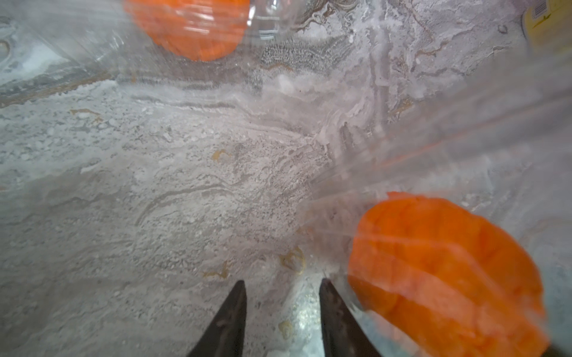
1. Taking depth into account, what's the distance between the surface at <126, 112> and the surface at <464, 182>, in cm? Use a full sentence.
distance from the surface at <126, 112> to the surface at <464, 182> is roughly 24.1 cm
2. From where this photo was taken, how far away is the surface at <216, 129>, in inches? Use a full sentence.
From the lens, the surface at <216, 129> is about 5.0 in away.
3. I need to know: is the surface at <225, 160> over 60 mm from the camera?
Yes
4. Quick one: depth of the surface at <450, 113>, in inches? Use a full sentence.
Relative to the camera, the surface at <450, 113> sits at a depth of 6.7 in.
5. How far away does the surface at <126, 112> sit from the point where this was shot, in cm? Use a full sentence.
Along the camera's viewing axis, the surface at <126, 112> is 11.7 cm out.
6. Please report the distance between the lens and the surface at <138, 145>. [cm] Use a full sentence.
Relative to the camera, the surface at <138, 145> sits at a depth of 11.5 cm.
